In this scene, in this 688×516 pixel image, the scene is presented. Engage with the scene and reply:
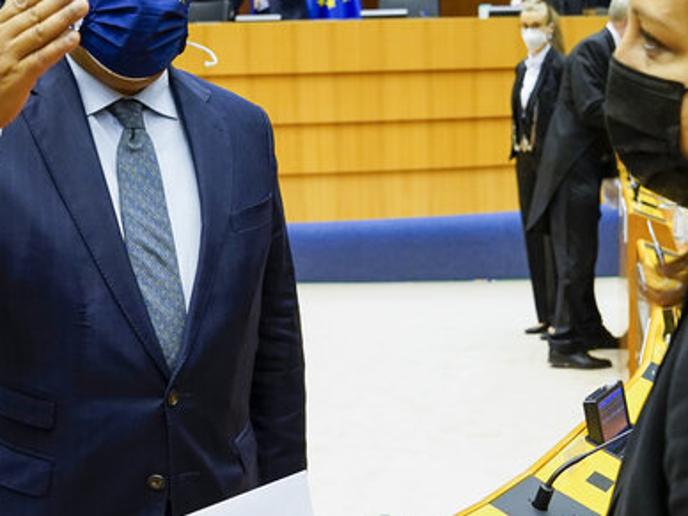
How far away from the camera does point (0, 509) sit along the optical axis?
1339 mm

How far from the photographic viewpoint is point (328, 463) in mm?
4022

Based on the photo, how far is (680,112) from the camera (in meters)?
0.77

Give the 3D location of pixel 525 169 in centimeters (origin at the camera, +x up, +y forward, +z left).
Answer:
(46, 569, -95)

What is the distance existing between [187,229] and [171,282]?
0.08 meters

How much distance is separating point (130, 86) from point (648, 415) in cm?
97

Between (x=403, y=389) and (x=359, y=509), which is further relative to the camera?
(x=403, y=389)

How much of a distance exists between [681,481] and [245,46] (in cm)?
714

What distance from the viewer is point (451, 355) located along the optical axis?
5.53 metres

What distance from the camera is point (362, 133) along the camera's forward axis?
765 cm

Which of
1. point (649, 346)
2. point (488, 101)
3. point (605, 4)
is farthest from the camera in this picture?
point (605, 4)

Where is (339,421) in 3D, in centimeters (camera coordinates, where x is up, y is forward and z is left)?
(-67, 454, 2)

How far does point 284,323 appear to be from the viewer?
5.32ft

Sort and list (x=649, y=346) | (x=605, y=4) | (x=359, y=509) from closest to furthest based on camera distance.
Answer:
(x=649, y=346), (x=359, y=509), (x=605, y=4)

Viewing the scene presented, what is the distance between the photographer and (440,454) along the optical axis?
13.4 feet

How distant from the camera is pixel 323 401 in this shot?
4.84 meters

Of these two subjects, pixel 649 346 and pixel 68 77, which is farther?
pixel 649 346

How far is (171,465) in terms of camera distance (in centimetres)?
137

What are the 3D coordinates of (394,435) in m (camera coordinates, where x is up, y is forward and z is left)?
(-0.70, 4.33, -0.20)

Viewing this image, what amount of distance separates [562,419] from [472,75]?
12.2 feet

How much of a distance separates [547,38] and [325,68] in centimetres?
238

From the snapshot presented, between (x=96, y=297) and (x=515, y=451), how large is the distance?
2969 mm

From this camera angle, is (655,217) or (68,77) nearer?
(68,77)
